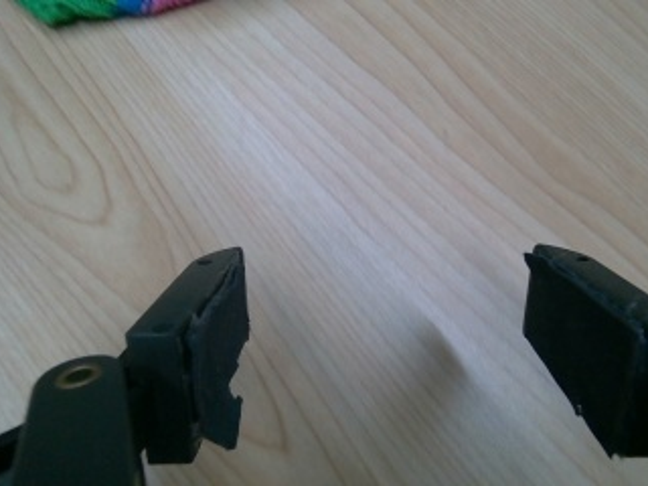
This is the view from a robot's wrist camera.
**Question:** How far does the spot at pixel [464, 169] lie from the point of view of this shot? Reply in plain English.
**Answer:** Roughly 14.7 centimeters from the viewpoint.

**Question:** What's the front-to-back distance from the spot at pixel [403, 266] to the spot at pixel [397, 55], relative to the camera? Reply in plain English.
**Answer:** It's 2.9 centimeters deeper.

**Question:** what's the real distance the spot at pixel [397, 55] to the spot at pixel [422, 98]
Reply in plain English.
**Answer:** Just about 2.0 centimeters.

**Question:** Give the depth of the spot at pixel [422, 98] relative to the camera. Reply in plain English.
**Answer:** Looks like 15.6 centimeters.

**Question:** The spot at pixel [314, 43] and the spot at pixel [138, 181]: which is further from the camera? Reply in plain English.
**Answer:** Looks like the spot at pixel [314, 43].

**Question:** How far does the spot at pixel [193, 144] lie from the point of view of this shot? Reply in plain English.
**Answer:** Roughly 14.0 centimeters.

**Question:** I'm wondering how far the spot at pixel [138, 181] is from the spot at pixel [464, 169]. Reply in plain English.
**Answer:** I get 10.5 centimeters.

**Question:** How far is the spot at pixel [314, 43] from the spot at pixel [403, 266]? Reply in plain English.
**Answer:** Just about 8.8 centimeters.

